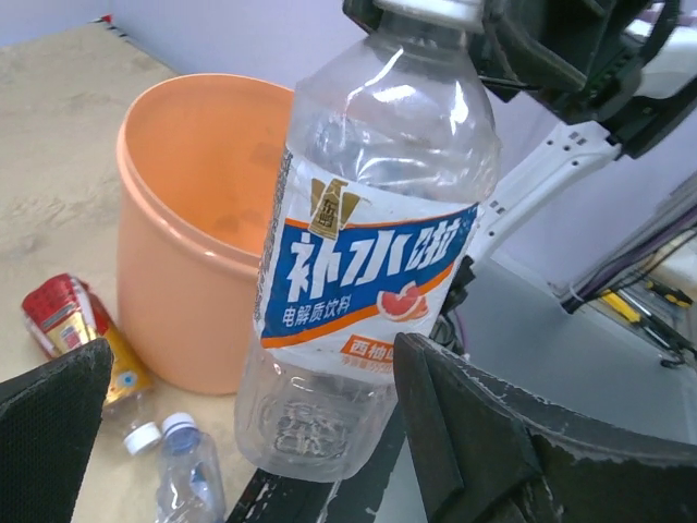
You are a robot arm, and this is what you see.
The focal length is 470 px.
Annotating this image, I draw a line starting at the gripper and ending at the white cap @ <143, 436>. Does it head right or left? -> left
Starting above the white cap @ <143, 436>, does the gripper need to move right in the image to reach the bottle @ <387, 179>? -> yes
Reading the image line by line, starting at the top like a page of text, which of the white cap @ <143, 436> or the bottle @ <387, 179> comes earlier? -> the bottle
